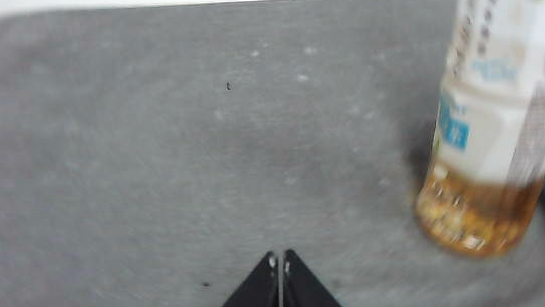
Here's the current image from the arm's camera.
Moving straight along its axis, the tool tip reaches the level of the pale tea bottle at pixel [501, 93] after 11 centimeters.
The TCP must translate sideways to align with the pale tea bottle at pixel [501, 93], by 10 centimeters right.
